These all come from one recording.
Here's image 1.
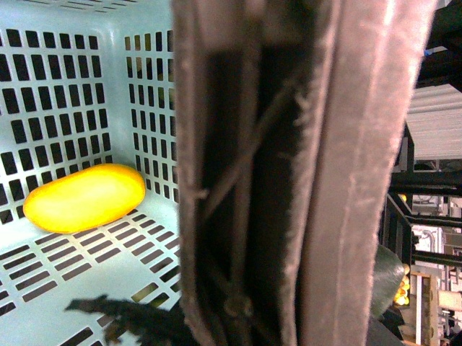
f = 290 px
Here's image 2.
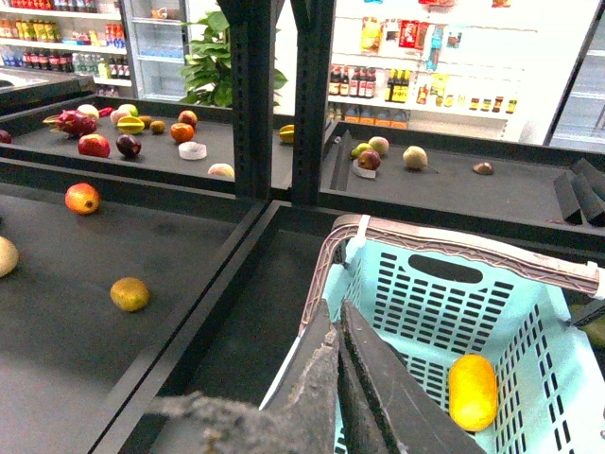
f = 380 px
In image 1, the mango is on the left.
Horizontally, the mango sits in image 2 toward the right.
